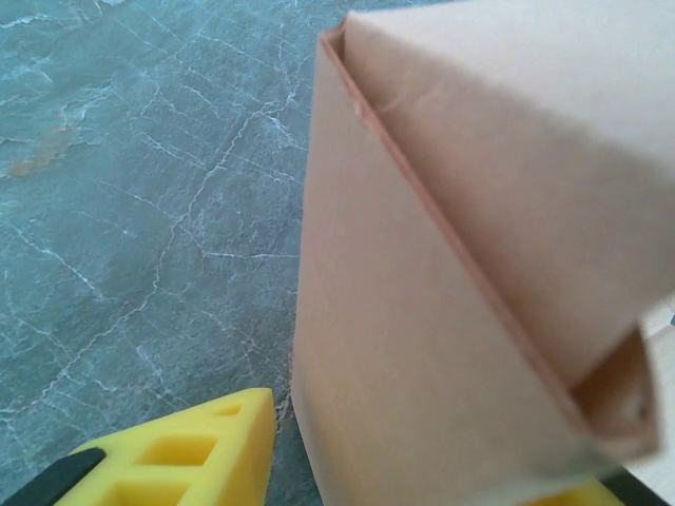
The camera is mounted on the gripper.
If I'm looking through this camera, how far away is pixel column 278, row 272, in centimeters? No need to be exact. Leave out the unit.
13

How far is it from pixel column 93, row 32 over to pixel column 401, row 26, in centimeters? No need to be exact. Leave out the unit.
13

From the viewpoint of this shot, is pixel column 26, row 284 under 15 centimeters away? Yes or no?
yes

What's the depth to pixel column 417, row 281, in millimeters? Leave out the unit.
51

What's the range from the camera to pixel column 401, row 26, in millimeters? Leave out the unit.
55

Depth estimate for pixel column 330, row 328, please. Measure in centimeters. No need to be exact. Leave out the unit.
8

